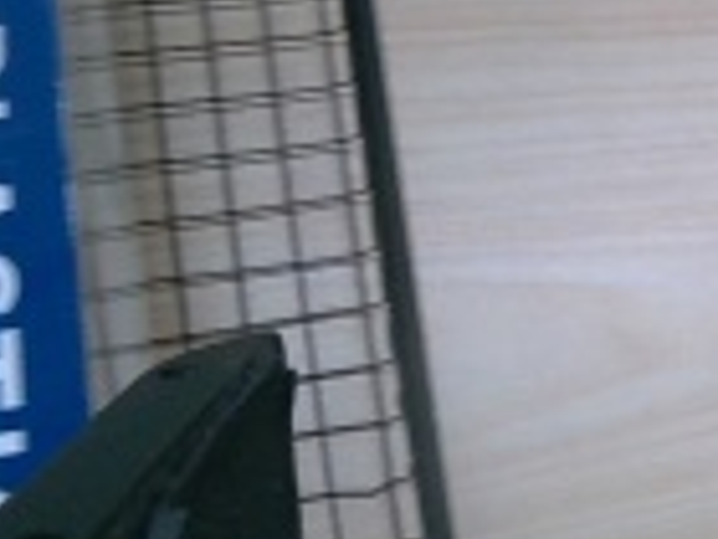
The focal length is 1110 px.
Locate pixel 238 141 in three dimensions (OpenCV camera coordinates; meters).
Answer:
(-0.025, -0.028, 0.260)

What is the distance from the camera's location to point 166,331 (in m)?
0.25

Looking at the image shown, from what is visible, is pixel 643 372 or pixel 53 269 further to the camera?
pixel 643 372

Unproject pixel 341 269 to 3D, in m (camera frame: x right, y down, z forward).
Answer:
(-0.003, 0.000, 0.253)

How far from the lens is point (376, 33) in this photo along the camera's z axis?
26.2 centimetres

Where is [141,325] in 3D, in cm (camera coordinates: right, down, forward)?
(-4.5, 1.2, 25.2)

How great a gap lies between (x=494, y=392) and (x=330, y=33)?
0.09 meters

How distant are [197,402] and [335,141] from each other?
0.578ft

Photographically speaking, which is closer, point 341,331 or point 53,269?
point 53,269

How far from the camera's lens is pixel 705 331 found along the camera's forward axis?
0.25 metres

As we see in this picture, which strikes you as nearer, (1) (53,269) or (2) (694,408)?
(1) (53,269)

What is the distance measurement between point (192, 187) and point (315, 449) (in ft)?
0.21

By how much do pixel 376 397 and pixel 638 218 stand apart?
0.07m

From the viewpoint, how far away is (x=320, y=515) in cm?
24.1

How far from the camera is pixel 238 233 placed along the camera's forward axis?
0.26 meters

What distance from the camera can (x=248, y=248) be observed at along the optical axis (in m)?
0.25

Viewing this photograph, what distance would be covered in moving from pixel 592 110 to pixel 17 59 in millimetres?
138

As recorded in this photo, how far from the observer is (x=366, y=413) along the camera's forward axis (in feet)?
0.80

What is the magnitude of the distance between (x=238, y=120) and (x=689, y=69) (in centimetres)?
10.8

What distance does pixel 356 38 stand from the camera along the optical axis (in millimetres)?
261

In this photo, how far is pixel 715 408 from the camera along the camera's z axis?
0.25m
